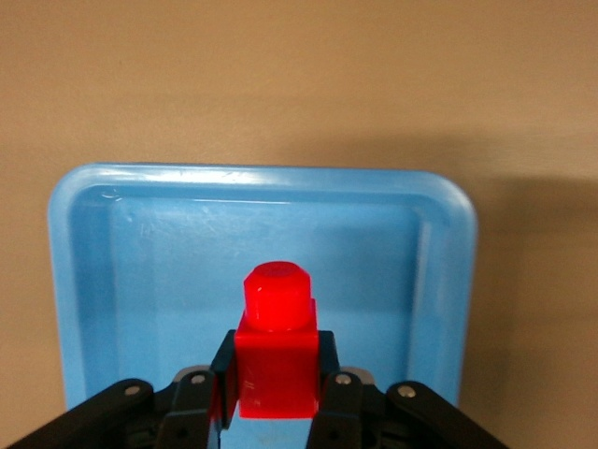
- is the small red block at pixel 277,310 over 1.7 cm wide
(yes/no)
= Yes
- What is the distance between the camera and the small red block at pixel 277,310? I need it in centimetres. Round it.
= 13
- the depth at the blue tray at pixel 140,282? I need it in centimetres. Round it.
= 26
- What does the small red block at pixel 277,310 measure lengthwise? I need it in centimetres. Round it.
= 6
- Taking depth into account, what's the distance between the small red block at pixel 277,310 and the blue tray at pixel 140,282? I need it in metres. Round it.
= 0.17
